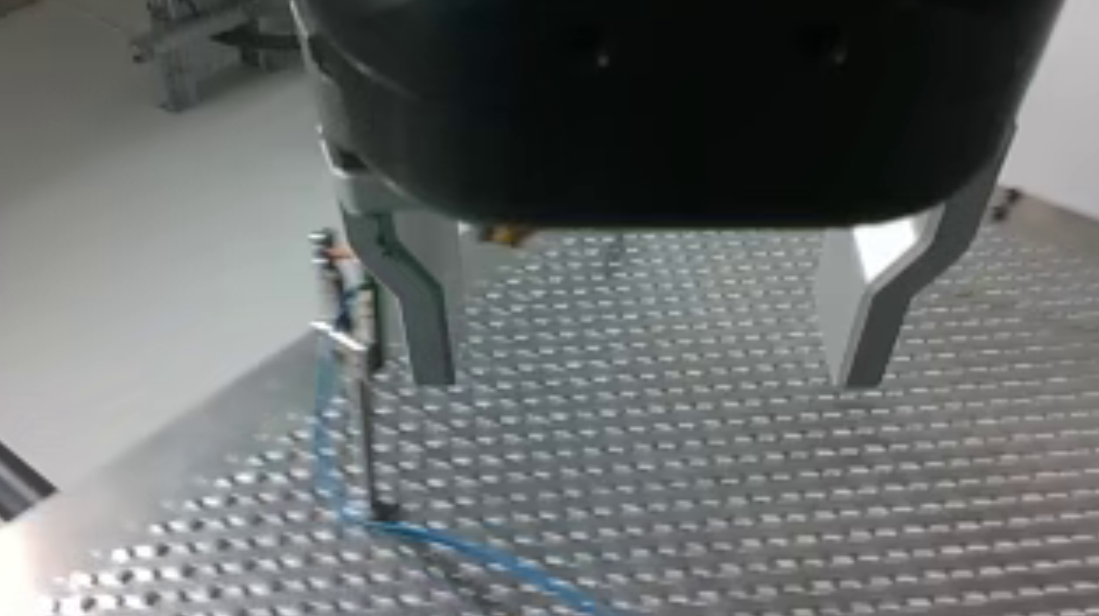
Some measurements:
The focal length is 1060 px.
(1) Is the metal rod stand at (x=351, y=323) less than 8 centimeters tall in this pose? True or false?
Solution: false
